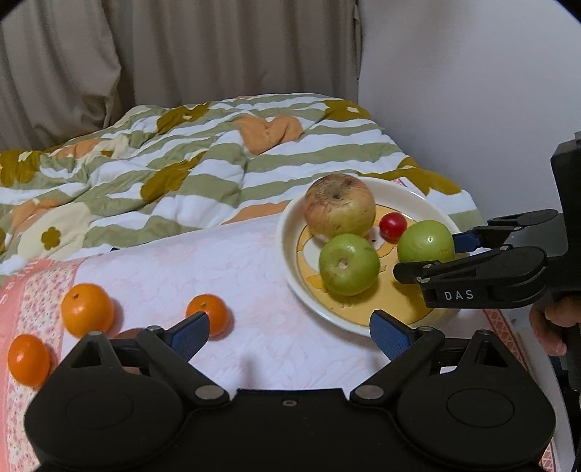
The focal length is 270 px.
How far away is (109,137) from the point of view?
2.757 ft

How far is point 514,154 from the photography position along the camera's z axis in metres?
0.489

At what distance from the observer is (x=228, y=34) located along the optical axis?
2.960 ft

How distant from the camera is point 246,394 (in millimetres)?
62

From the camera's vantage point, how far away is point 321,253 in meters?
0.227

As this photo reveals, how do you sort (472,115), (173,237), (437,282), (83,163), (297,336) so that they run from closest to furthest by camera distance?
(437,282)
(297,336)
(173,237)
(472,115)
(83,163)

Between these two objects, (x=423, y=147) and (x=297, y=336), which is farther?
(x=423, y=147)

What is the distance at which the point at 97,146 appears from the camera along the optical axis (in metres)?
0.774

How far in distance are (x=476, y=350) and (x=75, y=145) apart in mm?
1209

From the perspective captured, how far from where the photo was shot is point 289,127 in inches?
31.54

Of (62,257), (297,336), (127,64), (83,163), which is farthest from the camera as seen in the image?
(127,64)

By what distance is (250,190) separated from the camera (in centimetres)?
65.3

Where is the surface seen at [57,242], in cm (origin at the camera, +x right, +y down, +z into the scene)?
(-62.4, -2.7, 52.5)

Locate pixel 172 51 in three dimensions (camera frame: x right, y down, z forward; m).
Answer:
(-0.545, -0.928, 0.905)

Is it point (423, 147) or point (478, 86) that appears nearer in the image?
point (478, 86)

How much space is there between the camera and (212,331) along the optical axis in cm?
21.1

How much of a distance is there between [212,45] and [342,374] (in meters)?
1.338

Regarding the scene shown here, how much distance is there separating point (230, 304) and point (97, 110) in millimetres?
1302

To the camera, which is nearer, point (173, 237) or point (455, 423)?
point (455, 423)

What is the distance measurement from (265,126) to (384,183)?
628 millimetres

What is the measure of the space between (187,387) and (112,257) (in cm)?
29.2

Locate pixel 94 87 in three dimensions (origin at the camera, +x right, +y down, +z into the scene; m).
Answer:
(-0.847, -0.715, 0.774)

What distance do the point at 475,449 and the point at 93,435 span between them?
0.262 ft
